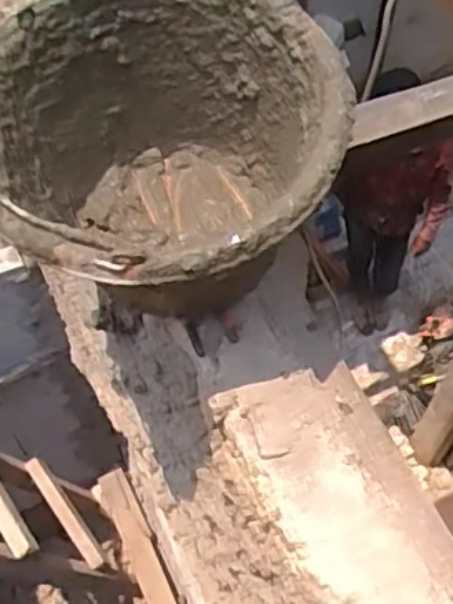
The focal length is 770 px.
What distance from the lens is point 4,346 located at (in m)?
2.038

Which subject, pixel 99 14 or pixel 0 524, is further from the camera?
pixel 0 524

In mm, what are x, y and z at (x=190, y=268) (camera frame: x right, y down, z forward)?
(-21, -19, 458)

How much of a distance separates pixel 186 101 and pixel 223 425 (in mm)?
270

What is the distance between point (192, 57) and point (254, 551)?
1.319 ft

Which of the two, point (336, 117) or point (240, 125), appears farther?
point (240, 125)

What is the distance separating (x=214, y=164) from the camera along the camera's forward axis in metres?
0.685

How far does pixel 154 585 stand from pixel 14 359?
3.549ft

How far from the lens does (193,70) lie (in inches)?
24.58

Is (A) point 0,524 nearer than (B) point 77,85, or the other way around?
(B) point 77,85

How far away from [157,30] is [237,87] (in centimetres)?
7.4

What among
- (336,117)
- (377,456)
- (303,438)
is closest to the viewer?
(336,117)

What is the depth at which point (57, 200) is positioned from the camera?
608 mm

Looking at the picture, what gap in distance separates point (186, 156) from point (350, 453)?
29.8cm

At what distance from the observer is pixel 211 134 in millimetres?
671

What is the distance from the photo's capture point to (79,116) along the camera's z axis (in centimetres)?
61.2

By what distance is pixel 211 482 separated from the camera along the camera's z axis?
721 mm

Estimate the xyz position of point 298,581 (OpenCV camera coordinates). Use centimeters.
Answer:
(5.1, 20.1, 54.3)

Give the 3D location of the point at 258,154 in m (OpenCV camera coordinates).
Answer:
(0.027, -0.125, 0.655)

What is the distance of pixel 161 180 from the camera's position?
0.689m

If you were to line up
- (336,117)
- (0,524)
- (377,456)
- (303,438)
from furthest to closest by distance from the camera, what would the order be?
(0,524)
(377,456)
(303,438)
(336,117)

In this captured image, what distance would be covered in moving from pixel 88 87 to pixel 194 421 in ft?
0.977

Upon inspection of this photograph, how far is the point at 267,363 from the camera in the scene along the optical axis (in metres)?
0.603
